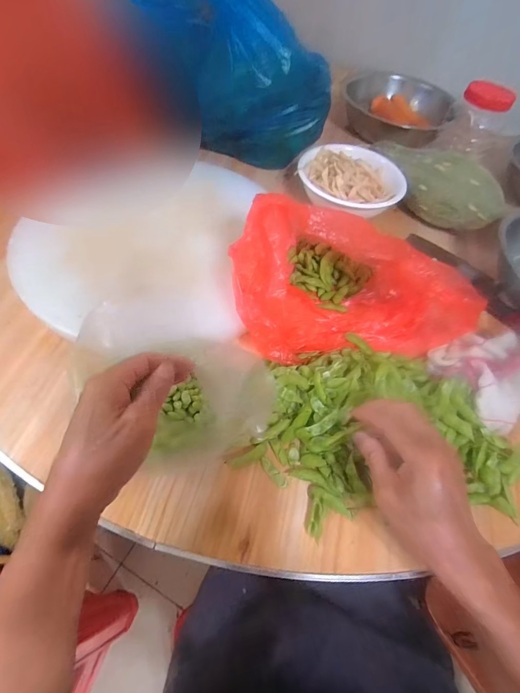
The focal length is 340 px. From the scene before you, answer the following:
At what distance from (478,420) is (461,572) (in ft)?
0.610

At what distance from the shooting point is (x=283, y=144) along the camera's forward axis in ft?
2.179

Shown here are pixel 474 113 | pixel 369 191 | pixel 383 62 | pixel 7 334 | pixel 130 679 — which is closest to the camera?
pixel 7 334

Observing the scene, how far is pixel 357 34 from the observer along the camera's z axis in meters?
1.536

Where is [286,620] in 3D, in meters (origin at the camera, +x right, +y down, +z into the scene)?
(0.030, 0.312, 0.384)

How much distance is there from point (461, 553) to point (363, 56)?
2.039 metres

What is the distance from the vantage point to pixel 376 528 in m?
0.356

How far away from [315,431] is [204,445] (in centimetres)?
12.7

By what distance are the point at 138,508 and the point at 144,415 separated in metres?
0.151

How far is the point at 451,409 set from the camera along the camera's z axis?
0.404 m

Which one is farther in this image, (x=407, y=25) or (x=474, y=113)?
(x=407, y=25)

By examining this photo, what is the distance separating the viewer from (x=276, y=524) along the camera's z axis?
0.357 meters

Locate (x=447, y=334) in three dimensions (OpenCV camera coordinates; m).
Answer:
(0.260, -0.017, 0.468)

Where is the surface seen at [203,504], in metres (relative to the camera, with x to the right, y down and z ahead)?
(-0.061, 0.170, 0.363)

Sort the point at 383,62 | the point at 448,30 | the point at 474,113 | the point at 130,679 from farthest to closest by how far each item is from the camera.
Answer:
the point at 383,62, the point at 448,30, the point at 130,679, the point at 474,113

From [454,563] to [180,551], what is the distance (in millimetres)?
246

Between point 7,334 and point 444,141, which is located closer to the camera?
point 7,334

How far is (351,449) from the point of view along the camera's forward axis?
0.371 meters

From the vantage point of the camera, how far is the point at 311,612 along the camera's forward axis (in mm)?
387

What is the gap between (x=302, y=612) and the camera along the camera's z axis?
388mm

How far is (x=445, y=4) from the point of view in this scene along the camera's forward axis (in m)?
1.283

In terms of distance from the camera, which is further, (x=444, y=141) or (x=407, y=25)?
(x=407, y=25)

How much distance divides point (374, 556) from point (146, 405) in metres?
0.280
